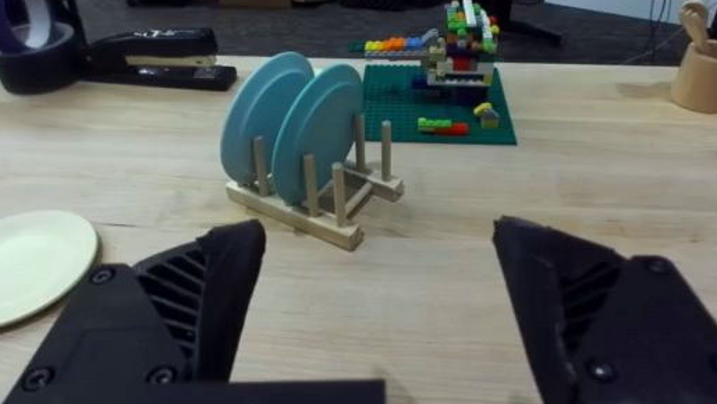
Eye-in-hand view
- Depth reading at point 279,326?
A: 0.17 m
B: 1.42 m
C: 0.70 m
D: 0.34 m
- D: 0.34 m
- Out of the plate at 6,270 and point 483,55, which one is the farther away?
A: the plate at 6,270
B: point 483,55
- B: point 483,55
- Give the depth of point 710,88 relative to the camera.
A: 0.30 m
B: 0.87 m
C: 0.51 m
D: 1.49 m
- C: 0.51 m
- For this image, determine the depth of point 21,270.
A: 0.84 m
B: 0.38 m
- B: 0.38 m
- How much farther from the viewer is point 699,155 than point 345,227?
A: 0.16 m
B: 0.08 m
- B: 0.08 m
